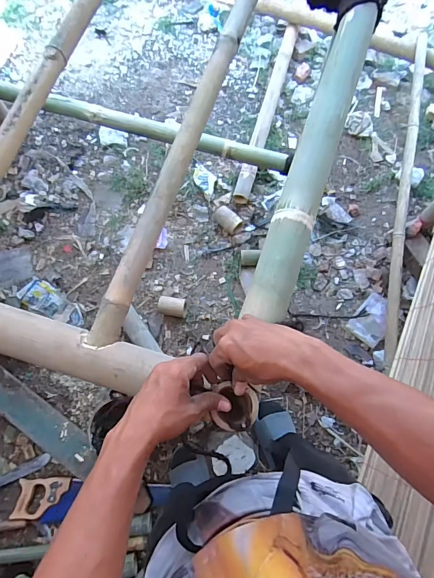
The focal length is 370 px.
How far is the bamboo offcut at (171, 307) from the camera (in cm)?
136.0
